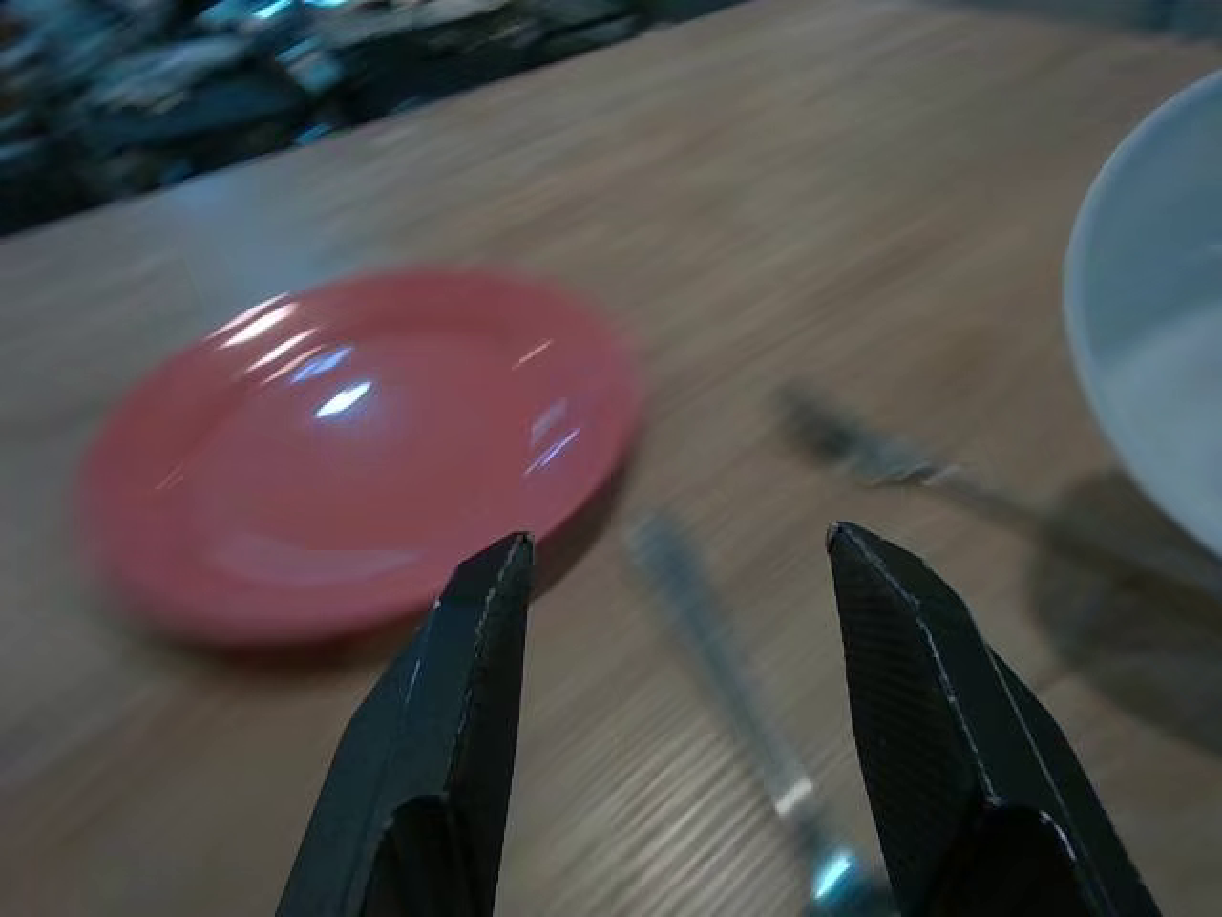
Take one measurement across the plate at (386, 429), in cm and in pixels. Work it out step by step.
True size ≈ 19.2 cm
Edges: (122, 585), (592, 309)
Size in the image = √((592 − 122)² + (585 − 309)²) = 545 px
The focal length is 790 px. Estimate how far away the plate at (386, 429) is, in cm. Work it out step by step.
Depth = focal length × true size ÷ size in the image = 790 × 19.2 ÷ 545 = 27.8 cm
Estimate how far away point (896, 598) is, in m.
0.088
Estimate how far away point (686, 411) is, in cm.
31.3
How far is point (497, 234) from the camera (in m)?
0.442
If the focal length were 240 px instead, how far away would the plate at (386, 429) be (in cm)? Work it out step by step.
Depth = focal length × true size ÷ size in the image = 240 × 19.2 ÷ 545 = 8.5 cm
